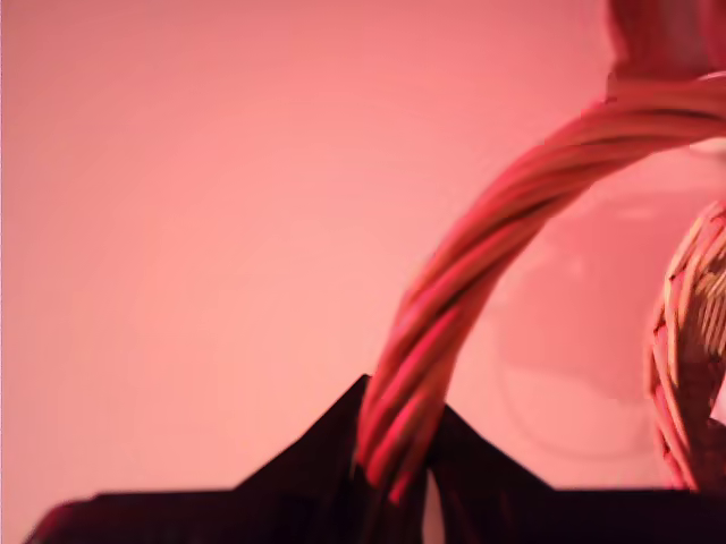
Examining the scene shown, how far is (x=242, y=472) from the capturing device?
1.192 ft

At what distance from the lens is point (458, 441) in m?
0.094

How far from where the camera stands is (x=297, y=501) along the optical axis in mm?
69

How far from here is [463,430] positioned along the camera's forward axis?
10.0 centimetres

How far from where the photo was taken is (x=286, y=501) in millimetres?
63

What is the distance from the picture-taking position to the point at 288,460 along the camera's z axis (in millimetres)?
90

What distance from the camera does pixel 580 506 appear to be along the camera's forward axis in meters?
0.055

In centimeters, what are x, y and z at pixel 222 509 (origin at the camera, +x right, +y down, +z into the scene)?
(-1.7, 2.5, 5.6)

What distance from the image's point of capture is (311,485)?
0.080m

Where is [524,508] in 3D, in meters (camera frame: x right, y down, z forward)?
(0.016, 0.024, 0.056)

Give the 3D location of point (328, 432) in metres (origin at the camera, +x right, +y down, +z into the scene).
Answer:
(-0.009, 0.029, 0.100)

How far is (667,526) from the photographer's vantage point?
0.171ft
